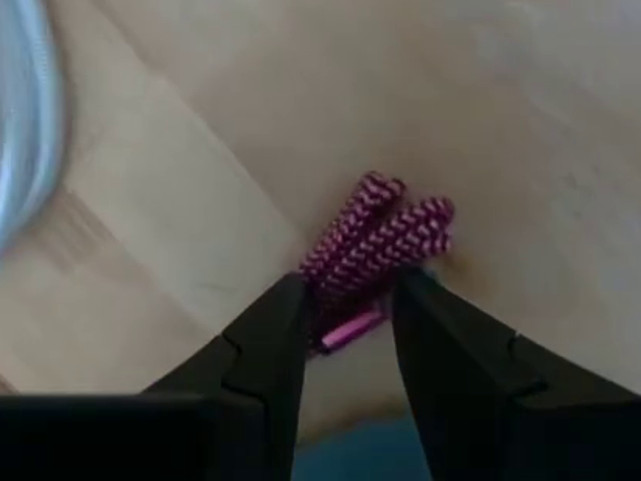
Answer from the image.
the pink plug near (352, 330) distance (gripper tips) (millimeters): 15
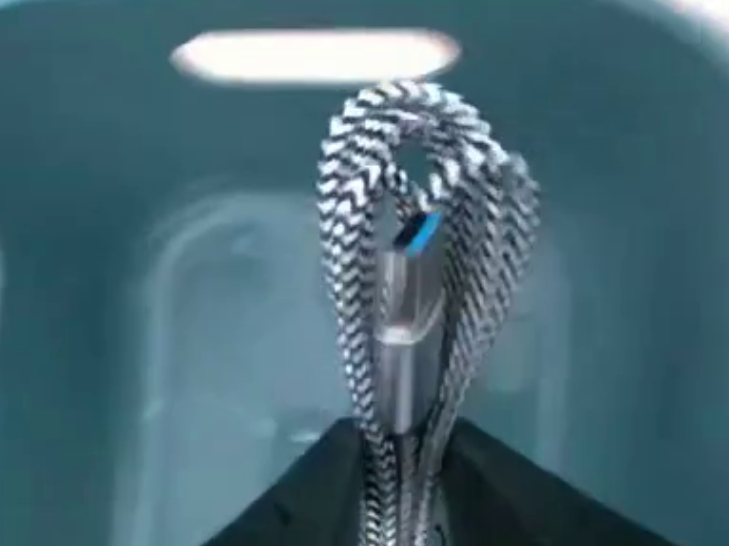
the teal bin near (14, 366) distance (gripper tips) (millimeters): 86
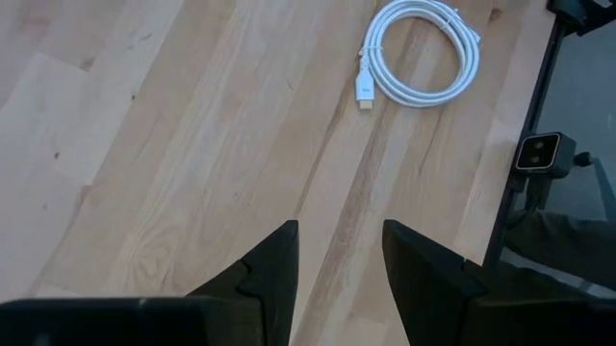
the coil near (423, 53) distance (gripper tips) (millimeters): 331
